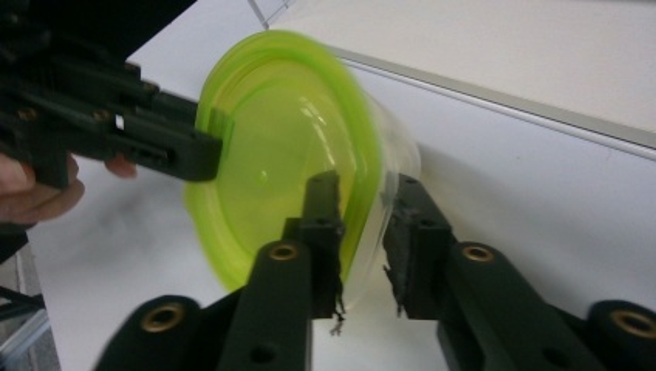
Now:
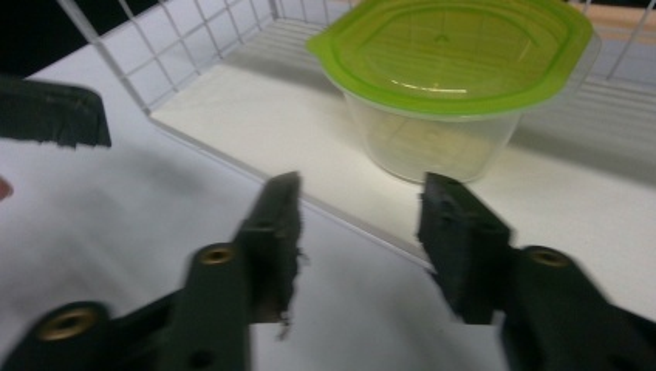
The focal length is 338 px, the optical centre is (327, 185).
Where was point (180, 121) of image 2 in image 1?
[293, 29]
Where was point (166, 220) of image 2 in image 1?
hidden
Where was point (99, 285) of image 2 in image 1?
hidden
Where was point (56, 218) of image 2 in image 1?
hidden
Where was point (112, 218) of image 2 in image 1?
hidden
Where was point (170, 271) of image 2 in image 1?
hidden
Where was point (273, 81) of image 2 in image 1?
out of view
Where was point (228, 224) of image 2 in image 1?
hidden
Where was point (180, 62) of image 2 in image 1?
out of view
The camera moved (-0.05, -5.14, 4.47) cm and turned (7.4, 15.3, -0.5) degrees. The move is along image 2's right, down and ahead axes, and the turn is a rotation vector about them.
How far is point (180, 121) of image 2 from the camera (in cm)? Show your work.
In image 1: (293, 29)
Lens distortion: small
With the camera's turn undone = (293, 29) rotated by (-7.4, -15.3, 0.5) degrees = (202, 71)
Shift in y = 71 - 121 = -50 px
Pixels from centre = 71 - 185 = -114 px
Depth = (focal length × move down - pixels from centre × move ahead) / shift = (338 × (-5.14) - (-114) × 4.47) / (-50) = (-1737.32 - (-509.58)) / (-50) = -1227.74 / (-50) = 24.6 cm
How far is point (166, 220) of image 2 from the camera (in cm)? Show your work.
In image 1: hidden, so can't triangulate
Estimated depth ≈ 20.1 cm
